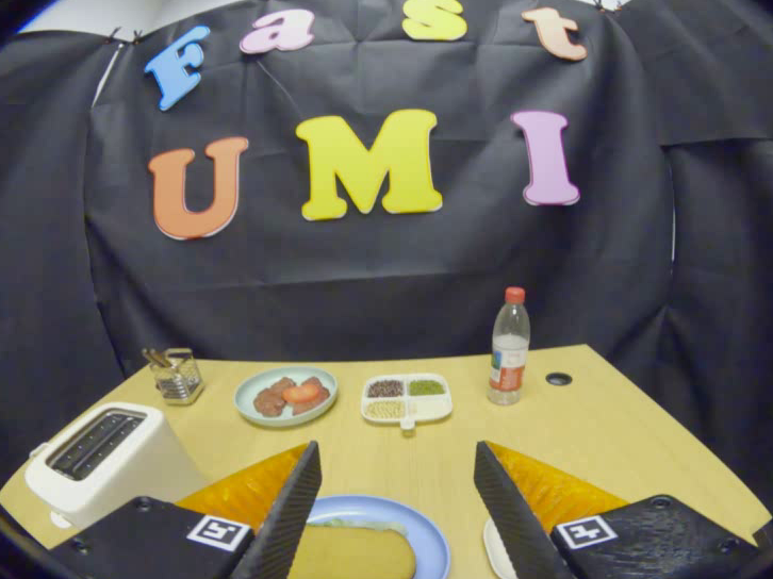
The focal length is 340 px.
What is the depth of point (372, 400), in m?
0.58
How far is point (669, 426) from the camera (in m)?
0.41
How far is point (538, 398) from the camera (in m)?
0.57
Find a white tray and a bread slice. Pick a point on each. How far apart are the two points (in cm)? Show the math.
White tray: pixel (422, 407), depth ≈ 55.6 cm
Bread slice: pixel (355, 550), depth ≈ 25.9 cm
Offset in the image plane ≈ 12.2 cm
Depth offset = 55.6 - 25.9 = 29.7 cm
Straight-line distance = sqrt(offset in the image plane^2 + depth offset^2) = sqrt(12.2^2 + 29.7^2) = 32.1 cm
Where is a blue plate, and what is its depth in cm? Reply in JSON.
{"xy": [355, 508], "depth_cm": 31.7}
